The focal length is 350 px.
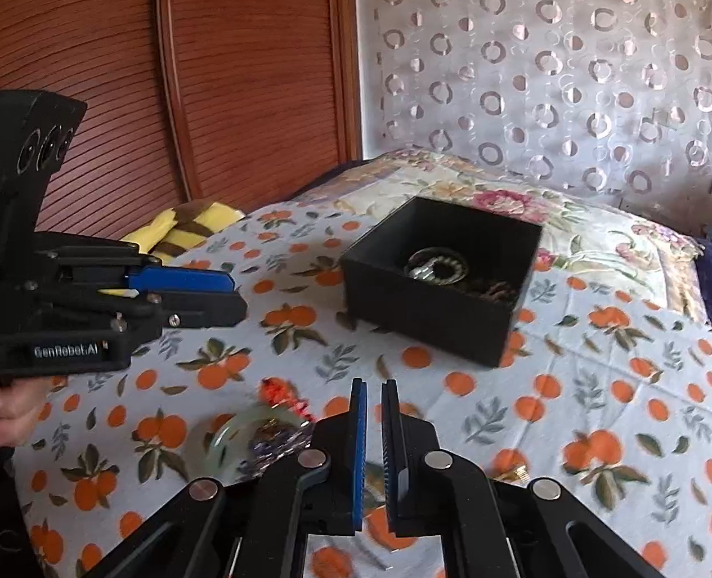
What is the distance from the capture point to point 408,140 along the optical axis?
84.20 inches

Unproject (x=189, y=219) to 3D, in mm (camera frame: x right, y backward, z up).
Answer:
(-315, -594, 134)

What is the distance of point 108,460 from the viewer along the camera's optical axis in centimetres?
17.4

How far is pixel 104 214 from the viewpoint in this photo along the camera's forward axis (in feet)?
2.227

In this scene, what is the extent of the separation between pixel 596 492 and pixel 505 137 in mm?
2059

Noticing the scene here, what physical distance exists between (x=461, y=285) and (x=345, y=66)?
125.8 cm

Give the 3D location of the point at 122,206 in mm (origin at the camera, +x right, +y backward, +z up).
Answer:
(-592, -716, 214)

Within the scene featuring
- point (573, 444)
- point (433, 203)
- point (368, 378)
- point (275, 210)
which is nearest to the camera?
point (573, 444)

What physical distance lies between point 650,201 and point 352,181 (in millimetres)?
1706

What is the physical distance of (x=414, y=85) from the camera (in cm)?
189.8

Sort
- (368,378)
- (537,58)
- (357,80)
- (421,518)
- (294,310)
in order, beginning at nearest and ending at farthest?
(421,518)
(368,378)
(294,310)
(537,58)
(357,80)

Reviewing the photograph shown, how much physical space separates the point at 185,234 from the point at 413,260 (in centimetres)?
46.4

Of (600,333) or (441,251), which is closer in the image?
(600,333)

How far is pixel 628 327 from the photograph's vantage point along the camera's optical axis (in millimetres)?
231

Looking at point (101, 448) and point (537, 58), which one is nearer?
point (101, 448)

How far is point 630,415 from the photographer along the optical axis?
0.168 meters

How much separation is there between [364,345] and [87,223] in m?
0.794

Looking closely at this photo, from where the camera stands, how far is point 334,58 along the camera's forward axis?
111.1cm

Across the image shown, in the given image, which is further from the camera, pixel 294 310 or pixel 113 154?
pixel 113 154

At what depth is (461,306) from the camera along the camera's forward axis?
0.205m

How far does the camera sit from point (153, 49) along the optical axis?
61.2cm

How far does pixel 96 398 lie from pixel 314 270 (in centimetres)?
23.7

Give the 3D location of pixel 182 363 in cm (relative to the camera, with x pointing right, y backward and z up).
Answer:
(-13.9, -24.7, -5.8)
